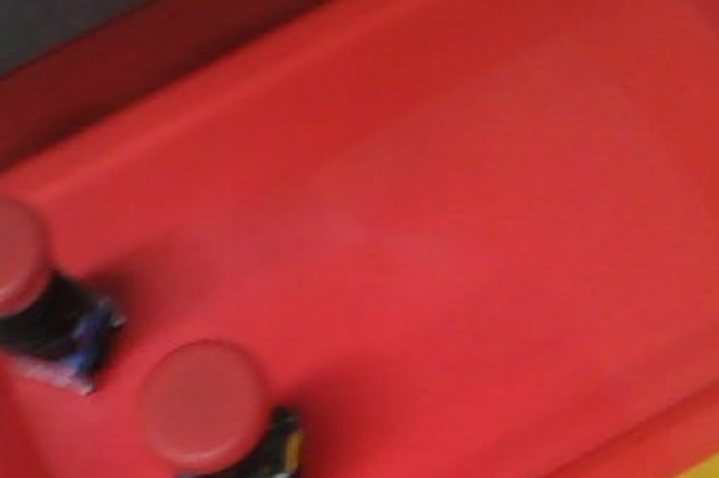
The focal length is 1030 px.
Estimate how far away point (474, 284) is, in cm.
36.3
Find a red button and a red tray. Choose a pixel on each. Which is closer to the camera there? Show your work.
Red button: at (206, 395), depth ≈ 28.2 cm
Red tray: at (569, 200), depth ≈ 36.9 cm
Comparison: 28.2 < 36.9
Answer: red button
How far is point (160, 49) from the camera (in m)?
0.392
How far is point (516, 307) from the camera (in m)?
0.357
